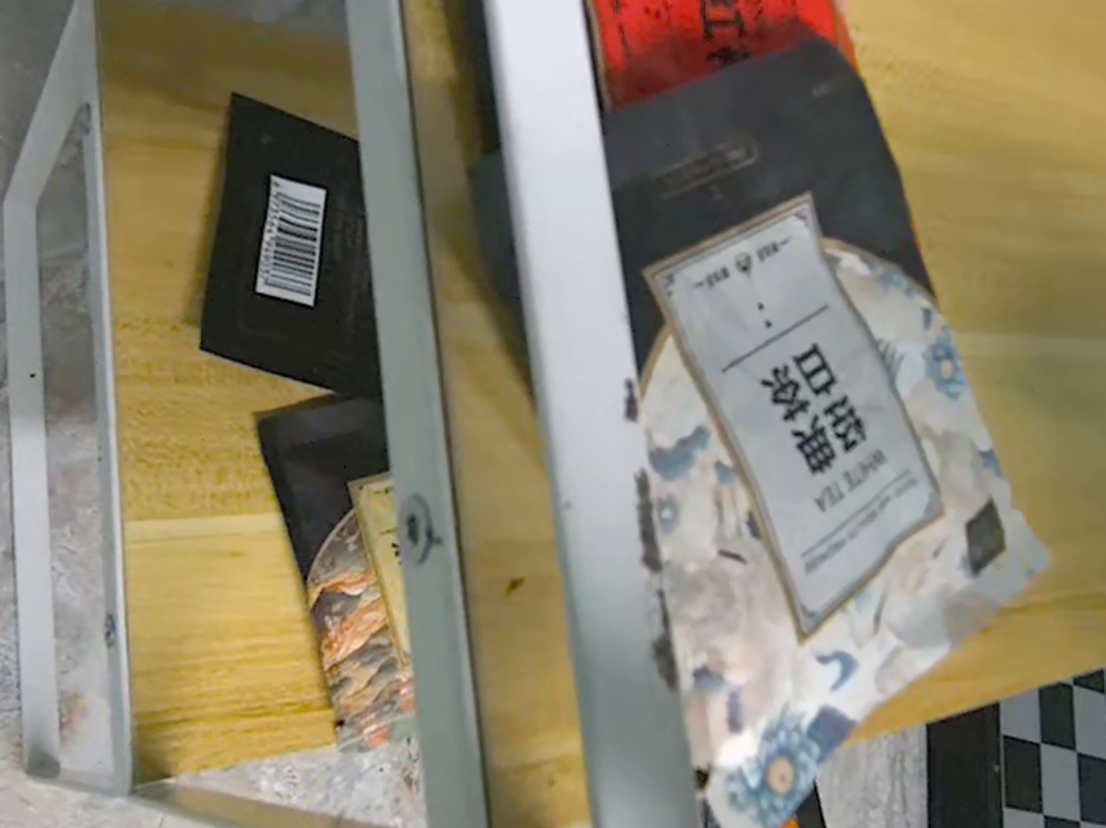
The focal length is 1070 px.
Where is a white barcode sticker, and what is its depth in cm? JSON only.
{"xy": [297, 206], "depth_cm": 30.8}
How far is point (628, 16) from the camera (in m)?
0.152
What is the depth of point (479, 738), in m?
0.119
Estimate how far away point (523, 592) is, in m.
0.126
